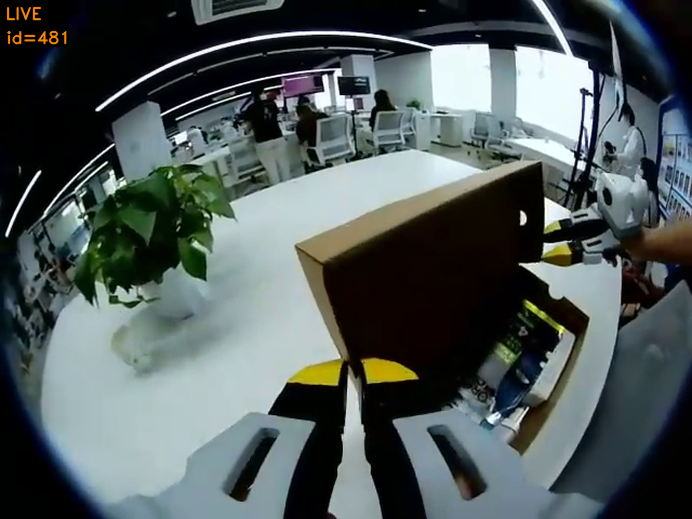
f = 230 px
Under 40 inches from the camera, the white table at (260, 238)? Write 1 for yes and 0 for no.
1
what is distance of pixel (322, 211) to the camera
26.0 inches.
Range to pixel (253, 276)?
18.3 inches.
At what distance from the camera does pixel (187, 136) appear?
142.2 inches.
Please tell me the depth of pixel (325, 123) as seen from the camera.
88.8 inches.
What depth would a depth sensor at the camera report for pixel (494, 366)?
8.2 inches.
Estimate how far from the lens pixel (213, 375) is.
11.1 inches.
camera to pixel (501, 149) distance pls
110.9 inches.
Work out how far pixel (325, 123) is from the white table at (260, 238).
87.3 inches.
